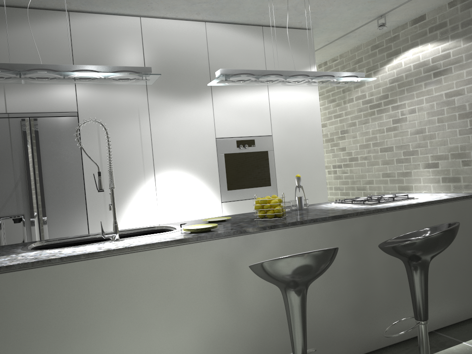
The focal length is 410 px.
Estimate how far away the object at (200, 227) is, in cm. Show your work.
Edges: (183, 229), (217, 225)
Actual size ≈ 21.5 cm
Size in the image = √((217 − 183)² + (229 − 225)²) = 34 px
Depth = focal length × actual size ÷ size in the image = 410 × 21.5 ÷ 34 = 259.3 cm
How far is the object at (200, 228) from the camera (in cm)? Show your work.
Edges: (182, 229), (217, 226)
Actual size ≈ 21.4 cm
Size in the image = √((217 − 182)² + (229 − 226)²) = 35 px
Depth = focal length × actual size ÷ size in the image = 410 × 21.4 ÷ 35 = 250.7 cm
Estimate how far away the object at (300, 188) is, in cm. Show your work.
Edges: (297, 174), (302, 209)
Actual size ≈ 28.6 cm
Size in the image = √((302 − 297)² + (209 − 174)²) = 35 px
Depth = focal length × actual size ÷ size in the image = 410 × 28.6 ÷ 35 = 335.0 cm
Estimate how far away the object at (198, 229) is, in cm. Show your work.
Edges: (182, 230), (217, 227)
Actual size ≈ 21.3 cm
Size in the image = √((217 − 182)² + (230 − 227)²) = 35 px
Depth = focal length × actual size ÷ size in the image = 410 × 21.3 ÷ 35 = 249.5 cm
